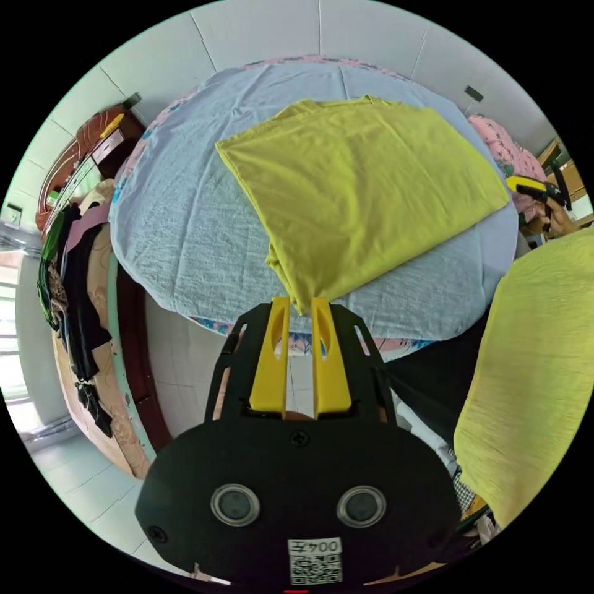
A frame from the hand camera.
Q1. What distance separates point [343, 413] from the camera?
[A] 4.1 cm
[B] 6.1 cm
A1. B

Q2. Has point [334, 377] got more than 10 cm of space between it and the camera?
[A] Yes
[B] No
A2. B

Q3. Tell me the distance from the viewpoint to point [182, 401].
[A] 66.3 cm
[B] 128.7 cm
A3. B

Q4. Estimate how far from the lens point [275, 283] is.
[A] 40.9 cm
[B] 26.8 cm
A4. B

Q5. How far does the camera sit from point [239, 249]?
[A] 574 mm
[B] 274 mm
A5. B

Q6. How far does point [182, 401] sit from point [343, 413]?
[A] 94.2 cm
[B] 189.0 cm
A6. B

